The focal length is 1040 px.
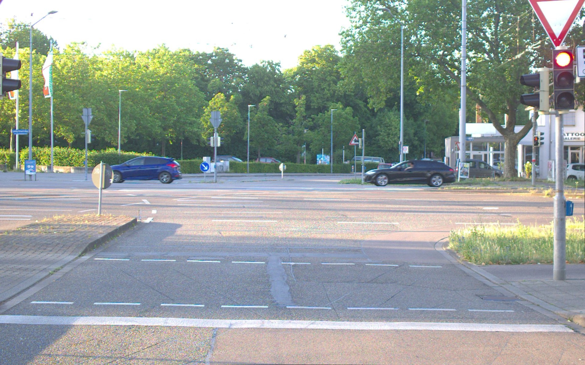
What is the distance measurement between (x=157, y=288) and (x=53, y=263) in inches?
114

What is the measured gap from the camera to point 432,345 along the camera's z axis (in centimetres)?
927

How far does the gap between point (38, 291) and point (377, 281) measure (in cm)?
452

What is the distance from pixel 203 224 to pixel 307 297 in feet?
39.5

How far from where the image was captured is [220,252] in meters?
17.3

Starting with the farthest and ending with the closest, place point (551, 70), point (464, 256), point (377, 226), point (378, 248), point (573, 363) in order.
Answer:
point (551, 70) → point (377, 226) → point (378, 248) → point (464, 256) → point (573, 363)

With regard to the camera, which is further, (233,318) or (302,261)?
(302,261)

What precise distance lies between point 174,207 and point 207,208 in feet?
3.09

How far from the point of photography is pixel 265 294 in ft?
41.0

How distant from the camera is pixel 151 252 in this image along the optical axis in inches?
677

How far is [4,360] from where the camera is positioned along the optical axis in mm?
8191

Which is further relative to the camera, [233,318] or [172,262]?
[172,262]

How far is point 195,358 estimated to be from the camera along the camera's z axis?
27.4 feet

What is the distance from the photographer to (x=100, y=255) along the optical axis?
16463 mm

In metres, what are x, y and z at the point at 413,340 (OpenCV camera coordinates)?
(1.12, 1.47, 9.54)

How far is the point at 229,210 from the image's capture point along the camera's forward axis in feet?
93.9

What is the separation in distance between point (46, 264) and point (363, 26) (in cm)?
5473

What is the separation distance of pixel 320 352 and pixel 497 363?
4.80 ft

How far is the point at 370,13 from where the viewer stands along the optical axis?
224 ft

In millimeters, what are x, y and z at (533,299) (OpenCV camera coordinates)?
(3000, 1481, 12918)

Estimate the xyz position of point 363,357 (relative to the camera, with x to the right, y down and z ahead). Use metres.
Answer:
(0.61, 1.47, 8.63)

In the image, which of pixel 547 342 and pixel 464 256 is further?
pixel 464 256

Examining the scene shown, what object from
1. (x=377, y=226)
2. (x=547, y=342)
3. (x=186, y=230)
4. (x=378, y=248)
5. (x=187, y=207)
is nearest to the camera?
(x=547, y=342)
